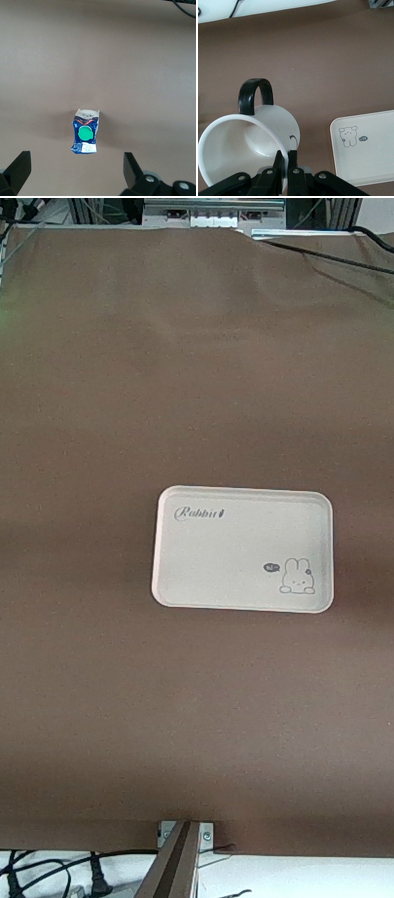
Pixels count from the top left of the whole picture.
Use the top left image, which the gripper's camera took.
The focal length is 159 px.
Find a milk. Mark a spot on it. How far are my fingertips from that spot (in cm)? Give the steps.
Where the fingertips would meet: pixel (78, 156), depth ≈ 16.4 cm
Milk: pixel (85, 137), depth ≈ 37.5 cm
Forward = object depth − fingertip depth = 37.5 − 16.4 = 21.1 cm
Right of the fingertips ≈ 0.2 cm
Down from the fingertips ≈ 3.2 cm
Distance = √(forward² + right² + down²) = √(21.1² + 0.2² + 3.2²) = 21.3 cm
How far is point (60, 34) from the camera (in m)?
0.54
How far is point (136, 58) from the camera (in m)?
0.53
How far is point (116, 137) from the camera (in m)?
0.56
